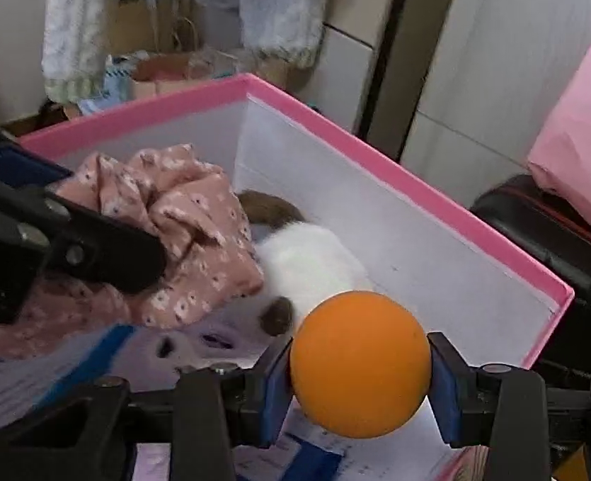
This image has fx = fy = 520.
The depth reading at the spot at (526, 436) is 2.7 inches.
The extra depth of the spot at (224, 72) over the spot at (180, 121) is 23.4 inches.
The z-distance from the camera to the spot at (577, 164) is 20.0 inches.
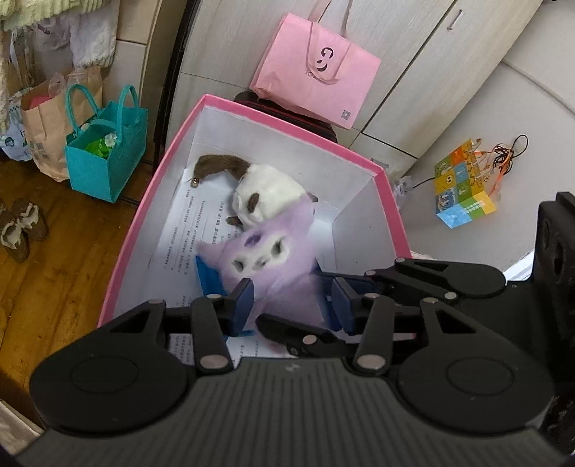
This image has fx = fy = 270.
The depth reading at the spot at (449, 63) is 23.3 inches.
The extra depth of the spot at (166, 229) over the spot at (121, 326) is 5.0 inches.
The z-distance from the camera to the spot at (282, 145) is 8.2 inches.
